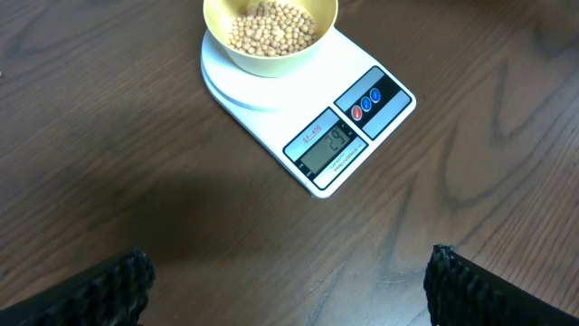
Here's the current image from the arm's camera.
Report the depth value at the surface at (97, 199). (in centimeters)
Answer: around 27.8 cm
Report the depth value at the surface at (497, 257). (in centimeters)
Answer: around 26.8 cm
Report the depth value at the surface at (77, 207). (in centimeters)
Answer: around 27.5 cm
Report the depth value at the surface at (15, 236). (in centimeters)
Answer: around 26.4 cm
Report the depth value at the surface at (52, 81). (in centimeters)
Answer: around 32.2 cm
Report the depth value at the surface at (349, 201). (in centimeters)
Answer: around 28.3 cm
